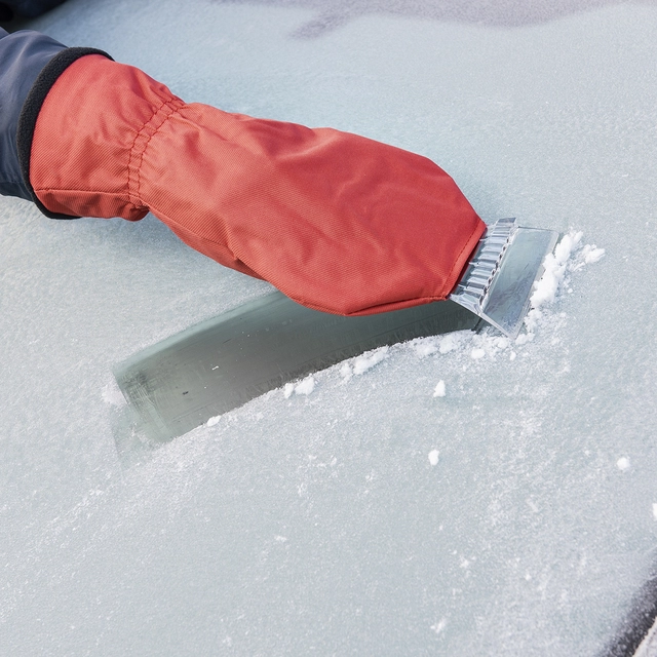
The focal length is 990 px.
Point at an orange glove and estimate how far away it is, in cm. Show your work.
Position in the image: (253, 190)
Opposite edges: (37, 119), (468, 258)
Size in pixels = √((468 - 37)² + (258 - 119)²) = 453 px
Physical size ≈ 31.0 cm
Depth = focal length × physical size / size in pixels = 990 × 31.0 / 453 = 67.7 cm
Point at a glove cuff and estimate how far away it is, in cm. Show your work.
Position in the image: (35, 109)
Opposite edges: (31, 197), (64, 49)
Size in pixels = √((64 - 31)² + (197 - 49)²) = 152 px
Physical size ≈ 11.0 cm
Depth = focal length × physical size / size in pixels = 990 × 11.0 / 152 = 71.6 cm
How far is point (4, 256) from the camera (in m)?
0.839
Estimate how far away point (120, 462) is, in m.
0.703
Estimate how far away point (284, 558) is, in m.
0.641
